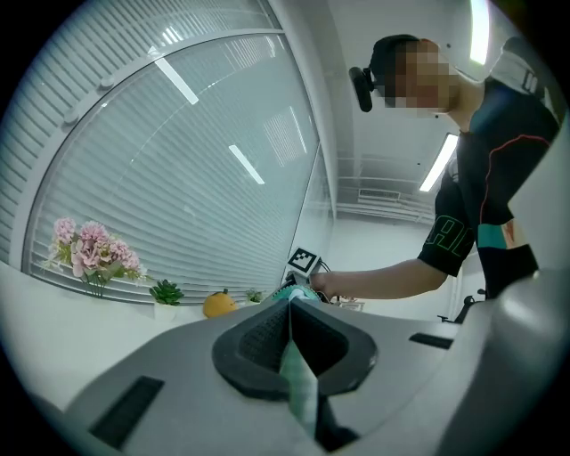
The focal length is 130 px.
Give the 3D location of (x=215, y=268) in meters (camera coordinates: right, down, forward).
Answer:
(-0.252, 0.136, 0.436)

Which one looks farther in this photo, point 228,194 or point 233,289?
point 233,289

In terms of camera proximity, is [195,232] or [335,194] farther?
[335,194]

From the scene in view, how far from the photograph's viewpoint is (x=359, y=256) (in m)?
2.79

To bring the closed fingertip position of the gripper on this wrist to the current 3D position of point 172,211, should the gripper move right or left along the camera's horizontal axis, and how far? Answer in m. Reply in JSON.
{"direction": "left", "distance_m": 0.307}

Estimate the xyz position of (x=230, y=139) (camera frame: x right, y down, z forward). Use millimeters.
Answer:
(-200, -321, 401)

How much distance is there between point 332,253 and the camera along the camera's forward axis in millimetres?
2992

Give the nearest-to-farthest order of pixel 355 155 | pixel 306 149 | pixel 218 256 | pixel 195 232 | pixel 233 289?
pixel 195 232, pixel 218 256, pixel 233 289, pixel 306 149, pixel 355 155

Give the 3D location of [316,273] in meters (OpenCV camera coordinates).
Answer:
(0.069, 0.103, 0.305)

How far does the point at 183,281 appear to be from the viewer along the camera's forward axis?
1.068 feet

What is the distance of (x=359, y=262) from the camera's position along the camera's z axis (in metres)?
2.75

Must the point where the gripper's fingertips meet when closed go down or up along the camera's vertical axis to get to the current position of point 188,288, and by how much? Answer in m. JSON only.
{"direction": "down", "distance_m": 0.125}

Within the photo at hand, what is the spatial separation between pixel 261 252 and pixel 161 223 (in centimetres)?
46.3

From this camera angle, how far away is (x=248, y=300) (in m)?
0.47

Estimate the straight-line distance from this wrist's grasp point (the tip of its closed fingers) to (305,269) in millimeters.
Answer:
182

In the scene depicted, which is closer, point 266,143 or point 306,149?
point 266,143

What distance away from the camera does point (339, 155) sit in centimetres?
251.5

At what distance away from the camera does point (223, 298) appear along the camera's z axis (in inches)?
13.34

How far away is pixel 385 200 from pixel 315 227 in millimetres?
2167

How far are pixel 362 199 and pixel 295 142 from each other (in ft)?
8.33

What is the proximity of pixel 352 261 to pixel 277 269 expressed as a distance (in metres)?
2.53

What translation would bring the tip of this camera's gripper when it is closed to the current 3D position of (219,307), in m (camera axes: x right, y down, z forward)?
(-0.191, 0.158, 0.204)

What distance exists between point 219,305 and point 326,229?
2166 mm

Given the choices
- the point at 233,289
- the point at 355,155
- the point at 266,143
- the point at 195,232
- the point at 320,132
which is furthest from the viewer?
the point at 355,155

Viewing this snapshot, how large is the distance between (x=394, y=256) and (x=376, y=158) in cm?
214.3

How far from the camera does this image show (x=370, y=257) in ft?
8.88

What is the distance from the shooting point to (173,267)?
0.981 feet
